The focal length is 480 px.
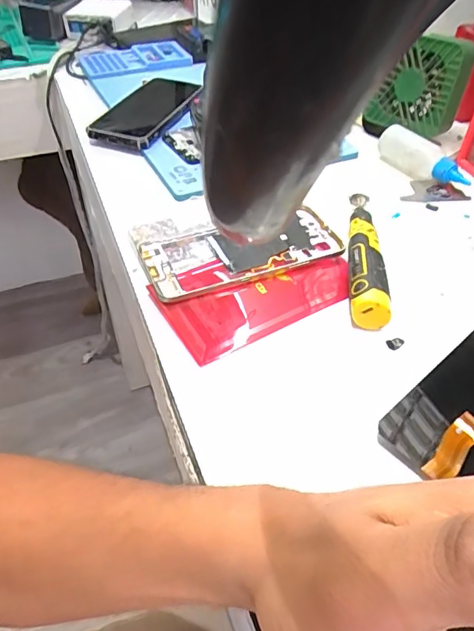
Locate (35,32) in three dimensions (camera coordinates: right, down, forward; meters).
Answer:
(-0.343, -0.483, 0.826)

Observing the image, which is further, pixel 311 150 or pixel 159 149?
pixel 159 149

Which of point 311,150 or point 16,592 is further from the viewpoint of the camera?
point 16,592

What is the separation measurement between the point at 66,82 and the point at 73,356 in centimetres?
80.6

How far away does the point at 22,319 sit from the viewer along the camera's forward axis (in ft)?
4.624

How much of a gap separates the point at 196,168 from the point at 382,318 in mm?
270

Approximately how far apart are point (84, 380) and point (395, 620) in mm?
1281

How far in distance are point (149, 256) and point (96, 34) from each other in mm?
564

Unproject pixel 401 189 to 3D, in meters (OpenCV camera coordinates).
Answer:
(0.171, -0.131, 0.503)

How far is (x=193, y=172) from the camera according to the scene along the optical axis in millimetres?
514

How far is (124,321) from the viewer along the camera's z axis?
1.079 m

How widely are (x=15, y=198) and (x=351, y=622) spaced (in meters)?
1.334

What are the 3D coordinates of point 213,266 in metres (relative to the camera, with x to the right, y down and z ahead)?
(-0.020, -0.042, 0.410)

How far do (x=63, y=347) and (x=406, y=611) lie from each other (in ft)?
4.376

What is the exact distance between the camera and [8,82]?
2.207 ft

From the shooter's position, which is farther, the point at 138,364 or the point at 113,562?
the point at 138,364

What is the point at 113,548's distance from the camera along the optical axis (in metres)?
0.209

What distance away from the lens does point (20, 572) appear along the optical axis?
23.1 cm

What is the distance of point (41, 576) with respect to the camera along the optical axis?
228 millimetres

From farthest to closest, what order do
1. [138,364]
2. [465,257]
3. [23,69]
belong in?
[138,364], [23,69], [465,257]

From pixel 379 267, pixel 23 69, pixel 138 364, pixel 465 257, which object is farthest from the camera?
pixel 138 364

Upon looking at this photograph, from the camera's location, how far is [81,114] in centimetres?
77.0

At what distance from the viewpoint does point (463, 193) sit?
1.623 ft
